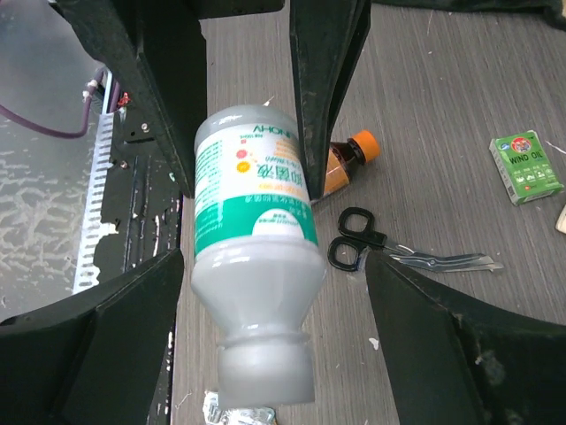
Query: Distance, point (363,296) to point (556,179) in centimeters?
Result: 18.8 cm
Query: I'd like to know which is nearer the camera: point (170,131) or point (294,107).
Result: point (170,131)
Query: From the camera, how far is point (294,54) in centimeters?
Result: 10.2 cm
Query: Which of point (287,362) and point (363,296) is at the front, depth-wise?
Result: point (287,362)
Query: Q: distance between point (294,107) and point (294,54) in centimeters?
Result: 30.4 cm
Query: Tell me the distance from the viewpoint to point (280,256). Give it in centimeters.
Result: 10.1 cm
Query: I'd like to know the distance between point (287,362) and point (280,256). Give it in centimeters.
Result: 2.9 cm
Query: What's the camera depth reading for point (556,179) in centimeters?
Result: 28.7 cm
